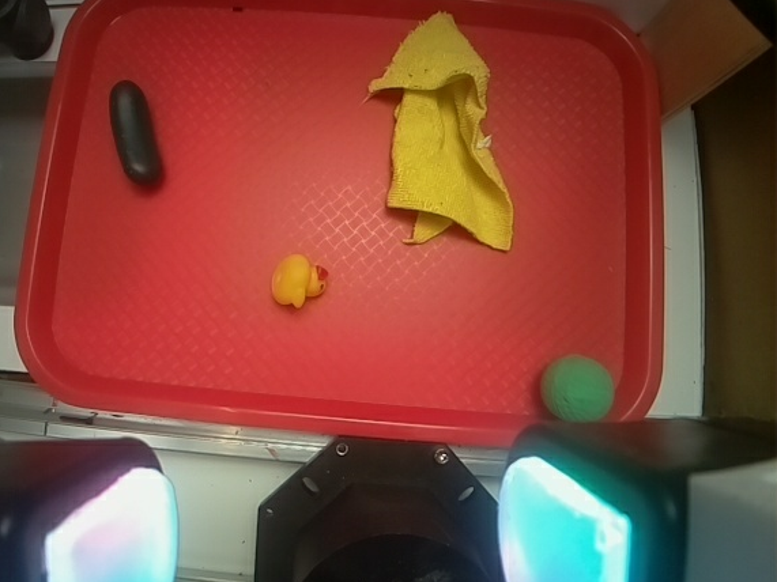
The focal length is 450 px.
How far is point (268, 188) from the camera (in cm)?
30.8
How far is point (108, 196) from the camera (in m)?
0.311
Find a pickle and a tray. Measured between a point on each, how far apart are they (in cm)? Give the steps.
Pickle: at (135, 131), depth ≈ 29.5 cm
Tray: at (320, 411), depth ≈ 28.8 cm
Gap across the image ≈ 22.3 cm
Depth gap = 29.5 - 28.8 = 0.7 cm
Distance = √(gap across the image² + depth gap²) = √(22.3² + 0.7²) = 22.3 cm
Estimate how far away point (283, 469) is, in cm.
29.4
